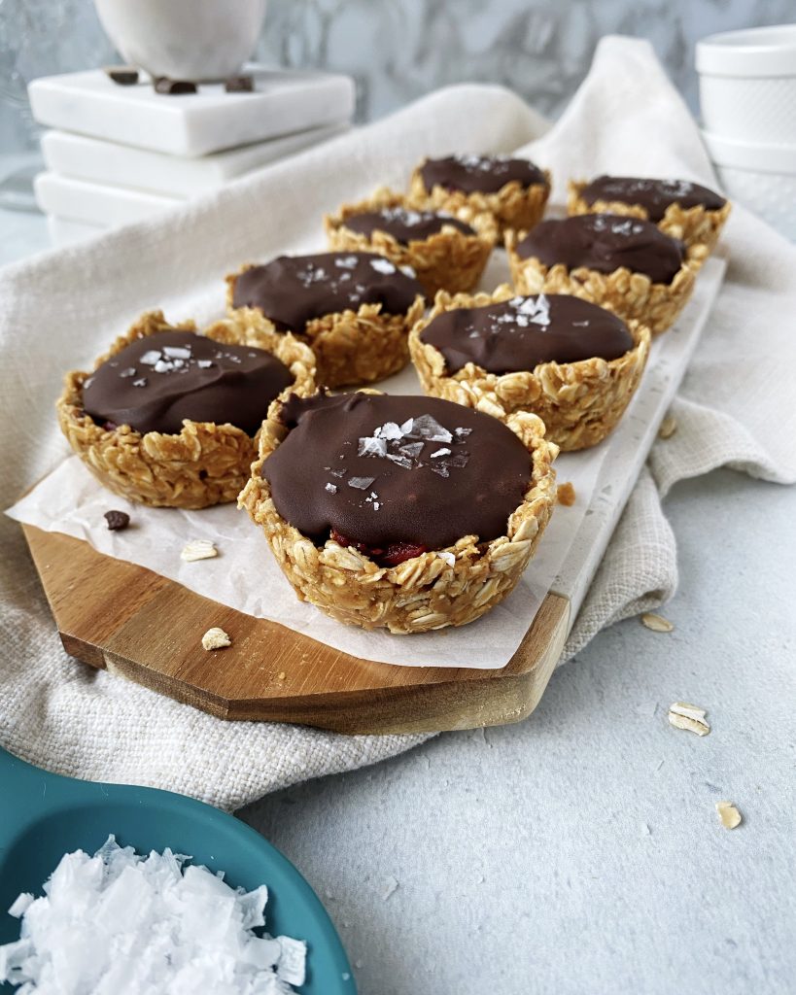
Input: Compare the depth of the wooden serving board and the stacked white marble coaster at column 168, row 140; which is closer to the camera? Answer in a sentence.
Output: The wooden serving board and the stacked white marble coaster at column 168, row 140 differ in depth, and the closer of them is the wooden serving board.
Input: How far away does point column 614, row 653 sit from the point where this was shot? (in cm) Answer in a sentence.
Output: The camera sees point column 614, row 653 at a depth of 34.0cm.
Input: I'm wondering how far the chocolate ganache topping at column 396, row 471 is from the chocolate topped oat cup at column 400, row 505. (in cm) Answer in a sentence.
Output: The direct distance between the chocolate topped oat cup at column 400, row 505 and the chocolate ganache topping at column 396, row 471 works out to 1.1cm.
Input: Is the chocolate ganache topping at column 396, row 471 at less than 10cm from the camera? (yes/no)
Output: No.
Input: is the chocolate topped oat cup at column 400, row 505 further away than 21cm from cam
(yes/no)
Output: Yes.
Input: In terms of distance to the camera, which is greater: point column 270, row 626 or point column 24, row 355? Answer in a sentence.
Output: Between point column 270, row 626 and point column 24, row 355, the greater distance from the camera belongs to point column 24, row 355.
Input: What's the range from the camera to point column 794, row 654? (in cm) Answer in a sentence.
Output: Point column 794, row 654 lies at roughly 33.8cm from the camera.
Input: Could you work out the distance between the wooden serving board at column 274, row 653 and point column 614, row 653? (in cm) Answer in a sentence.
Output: distance from the wooden serving board at column 274, row 653 to point column 614, row 653 is roughly 8.5cm
